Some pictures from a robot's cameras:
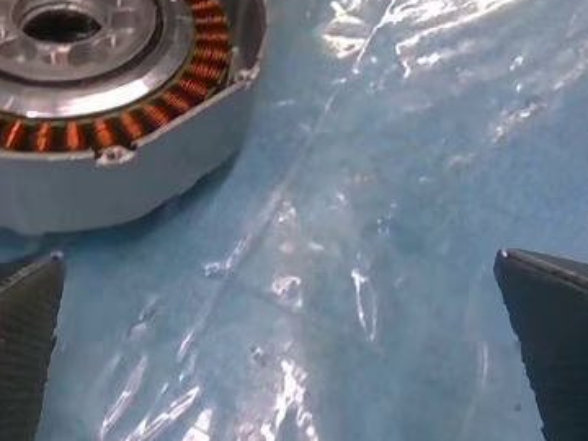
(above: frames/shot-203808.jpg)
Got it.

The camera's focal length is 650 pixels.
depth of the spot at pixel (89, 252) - 5.3 inches
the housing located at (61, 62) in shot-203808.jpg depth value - 5.1 inches
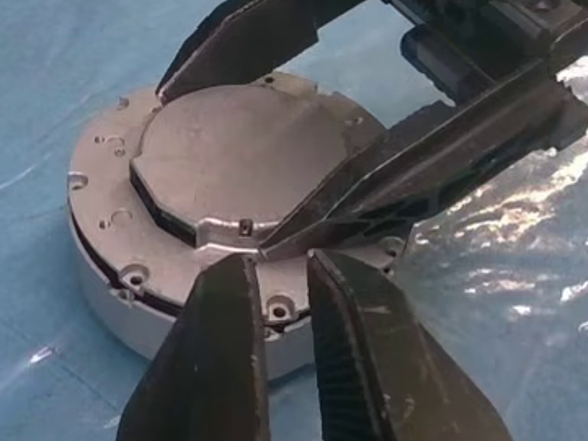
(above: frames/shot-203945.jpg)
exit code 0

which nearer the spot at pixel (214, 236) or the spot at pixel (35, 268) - the spot at pixel (214, 236)
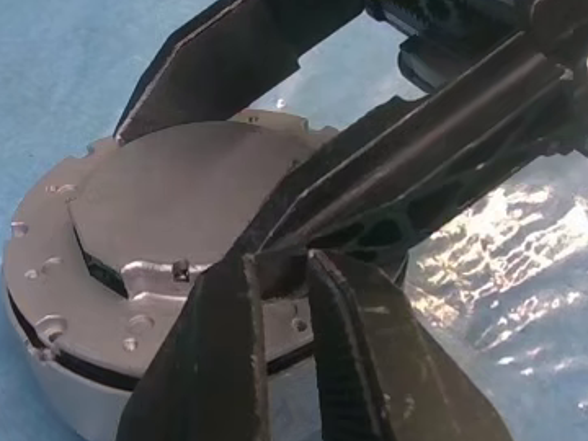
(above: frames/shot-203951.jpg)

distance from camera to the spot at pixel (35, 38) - 9.6 inches
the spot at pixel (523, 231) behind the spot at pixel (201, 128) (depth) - 2.5 inches
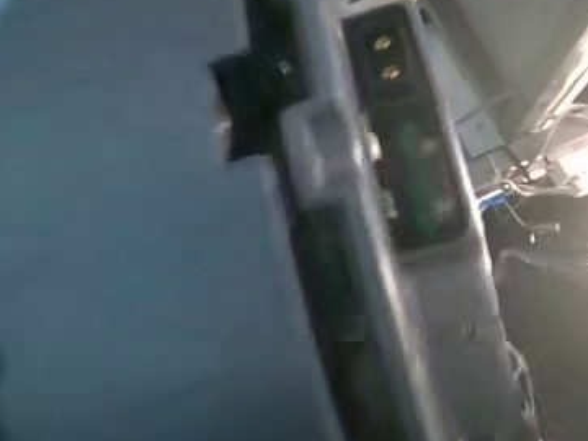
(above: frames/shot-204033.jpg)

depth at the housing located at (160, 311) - 2.2 inches
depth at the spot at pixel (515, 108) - 33.4 inches
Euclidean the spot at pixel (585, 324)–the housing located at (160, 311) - 2.3 inches
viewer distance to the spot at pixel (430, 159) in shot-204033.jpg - 3.1 inches
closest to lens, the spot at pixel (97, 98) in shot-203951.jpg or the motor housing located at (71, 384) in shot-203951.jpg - the motor housing located at (71, 384) in shot-203951.jpg
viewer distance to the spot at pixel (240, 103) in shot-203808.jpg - 5.3 inches
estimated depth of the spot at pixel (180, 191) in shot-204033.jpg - 2.3 inches
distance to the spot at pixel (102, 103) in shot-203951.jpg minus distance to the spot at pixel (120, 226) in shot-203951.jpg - 3.7 inches
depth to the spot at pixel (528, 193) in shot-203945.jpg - 9.4 inches
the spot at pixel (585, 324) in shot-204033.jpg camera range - 3.4 inches
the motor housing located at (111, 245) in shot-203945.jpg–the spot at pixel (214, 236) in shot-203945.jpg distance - 1.0 inches
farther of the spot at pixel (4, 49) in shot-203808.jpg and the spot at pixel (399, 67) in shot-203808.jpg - the spot at pixel (399, 67) in shot-203808.jpg
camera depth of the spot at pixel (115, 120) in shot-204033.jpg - 2.3 inches
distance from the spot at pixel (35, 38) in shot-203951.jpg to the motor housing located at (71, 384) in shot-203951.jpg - 6.8 inches
